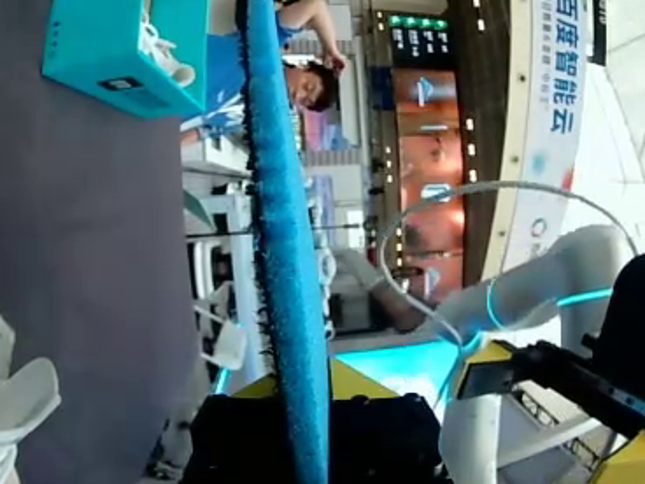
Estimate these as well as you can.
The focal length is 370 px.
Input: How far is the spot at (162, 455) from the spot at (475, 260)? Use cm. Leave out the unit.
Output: 573.5
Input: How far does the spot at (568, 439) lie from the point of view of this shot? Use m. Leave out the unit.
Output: 1.732
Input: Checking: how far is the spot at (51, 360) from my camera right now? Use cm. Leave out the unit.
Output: 34.1
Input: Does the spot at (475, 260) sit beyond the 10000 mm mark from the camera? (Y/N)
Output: N
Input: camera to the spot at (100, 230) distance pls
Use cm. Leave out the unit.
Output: 50.3
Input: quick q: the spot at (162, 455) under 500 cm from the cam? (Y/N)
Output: Y
